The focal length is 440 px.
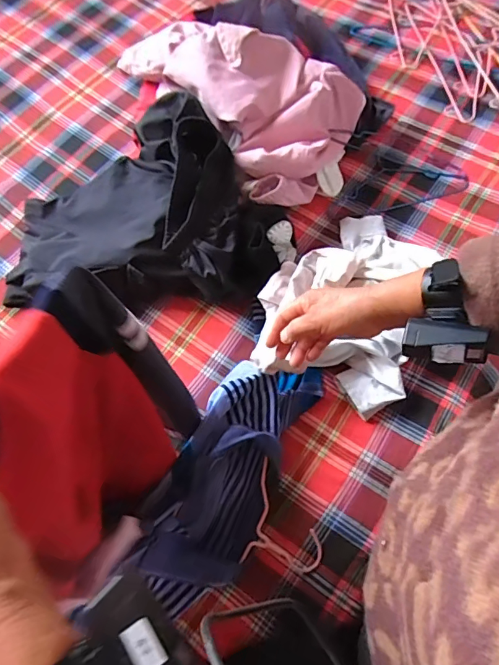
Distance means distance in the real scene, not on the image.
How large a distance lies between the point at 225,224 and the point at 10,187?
0.48 meters

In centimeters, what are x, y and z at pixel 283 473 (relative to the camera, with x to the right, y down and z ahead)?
(5.1, 21.2, 66.6)

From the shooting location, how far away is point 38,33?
1.06 m

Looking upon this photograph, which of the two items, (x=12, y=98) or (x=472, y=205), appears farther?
(x=12, y=98)

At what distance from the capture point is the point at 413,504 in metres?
0.39

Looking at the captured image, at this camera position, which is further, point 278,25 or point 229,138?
point 278,25

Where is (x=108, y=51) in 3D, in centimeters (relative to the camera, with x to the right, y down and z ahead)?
(-32.6, -65.0, 102.6)

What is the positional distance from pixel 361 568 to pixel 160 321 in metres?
0.49

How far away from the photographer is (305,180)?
32.22 inches

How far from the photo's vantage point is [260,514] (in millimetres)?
652

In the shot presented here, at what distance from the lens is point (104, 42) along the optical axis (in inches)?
41.14

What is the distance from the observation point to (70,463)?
407 millimetres

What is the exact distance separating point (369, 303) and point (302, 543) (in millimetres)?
379

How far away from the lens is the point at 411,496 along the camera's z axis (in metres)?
0.40

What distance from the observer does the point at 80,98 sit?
97.9 centimetres

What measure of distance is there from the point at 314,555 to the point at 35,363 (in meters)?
0.47

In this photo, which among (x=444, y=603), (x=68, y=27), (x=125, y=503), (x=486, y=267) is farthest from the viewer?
(x=68, y=27)

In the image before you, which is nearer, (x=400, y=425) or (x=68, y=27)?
(x=400, y=425)

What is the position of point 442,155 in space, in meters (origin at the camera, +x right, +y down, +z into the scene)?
(0.389, -0.358, 0.894)

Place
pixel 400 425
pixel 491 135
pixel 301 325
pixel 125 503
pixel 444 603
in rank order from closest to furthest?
pixel 444 603 < pixel 301 325 < pixel 125 503 < pixel 400 425 < pixel 491 135

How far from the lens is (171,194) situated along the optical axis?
2.391 ft

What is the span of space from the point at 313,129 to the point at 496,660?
31.35 inches

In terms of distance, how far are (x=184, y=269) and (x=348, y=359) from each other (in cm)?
30.4
